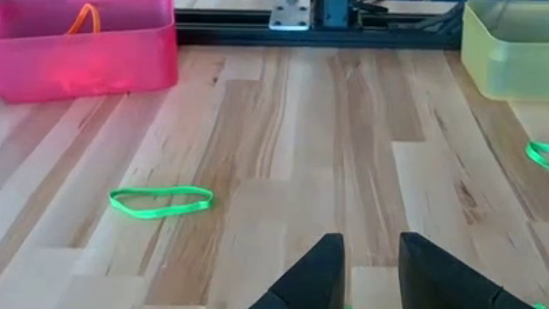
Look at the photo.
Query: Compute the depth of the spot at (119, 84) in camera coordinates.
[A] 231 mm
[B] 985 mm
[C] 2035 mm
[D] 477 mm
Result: [D]
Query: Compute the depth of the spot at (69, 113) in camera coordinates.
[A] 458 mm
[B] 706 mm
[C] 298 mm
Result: [A]
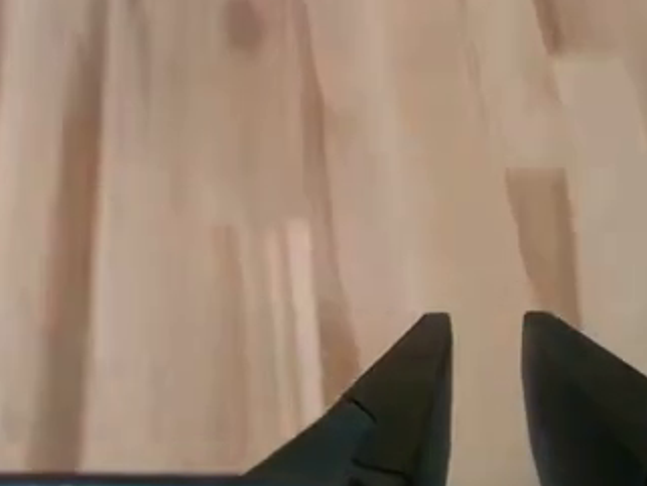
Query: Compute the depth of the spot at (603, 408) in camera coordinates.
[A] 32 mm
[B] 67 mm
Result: [B]
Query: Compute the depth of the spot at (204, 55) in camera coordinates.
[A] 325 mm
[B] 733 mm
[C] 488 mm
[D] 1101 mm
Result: [A]
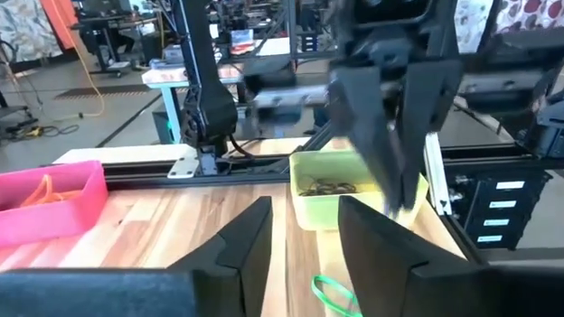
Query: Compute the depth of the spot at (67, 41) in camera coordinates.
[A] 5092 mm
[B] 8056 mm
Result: [A]
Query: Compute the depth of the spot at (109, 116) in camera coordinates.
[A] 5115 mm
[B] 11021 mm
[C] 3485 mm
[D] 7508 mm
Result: [C]
